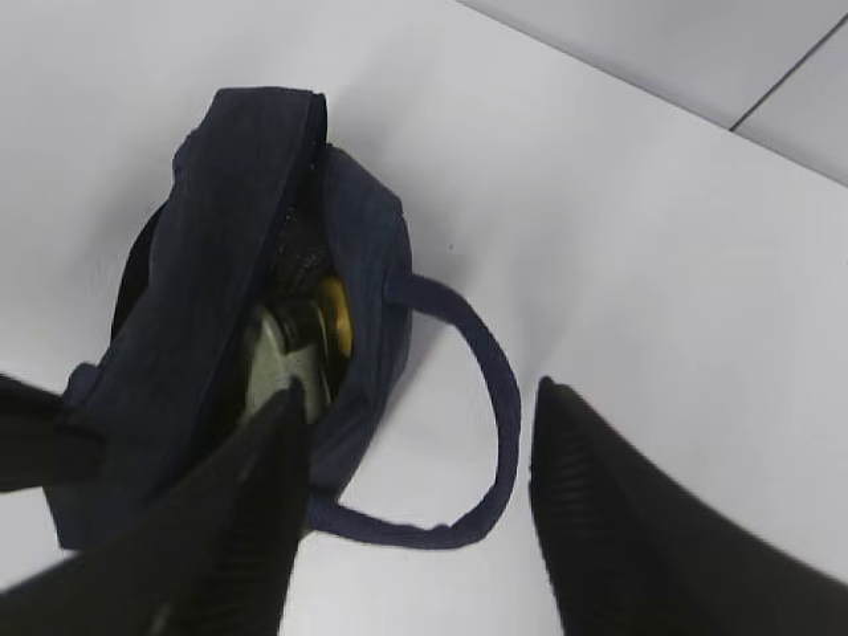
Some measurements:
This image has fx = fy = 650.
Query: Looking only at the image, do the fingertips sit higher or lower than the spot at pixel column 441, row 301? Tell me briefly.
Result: In the image, the fingertips appear lower than the spot at pixel column 441, row 301.
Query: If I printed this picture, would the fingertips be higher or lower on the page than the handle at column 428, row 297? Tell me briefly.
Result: In the picture, the fingertips appear lower than the handle at column 428, row 297.
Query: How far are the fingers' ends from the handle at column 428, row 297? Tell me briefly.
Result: Estimated at 14.9 cm.
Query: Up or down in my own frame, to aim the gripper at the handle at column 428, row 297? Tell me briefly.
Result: Shift down.
